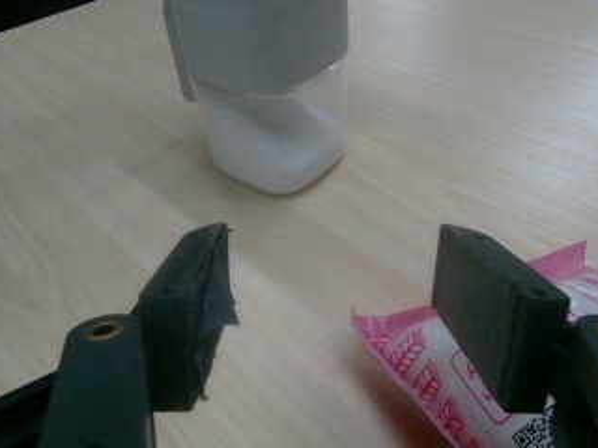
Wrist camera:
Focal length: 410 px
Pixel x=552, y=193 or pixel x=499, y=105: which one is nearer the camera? pixel x=552, y=193
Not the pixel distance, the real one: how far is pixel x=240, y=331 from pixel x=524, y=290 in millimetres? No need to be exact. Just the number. 132
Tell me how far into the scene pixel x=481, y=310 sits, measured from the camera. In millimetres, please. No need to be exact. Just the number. 82
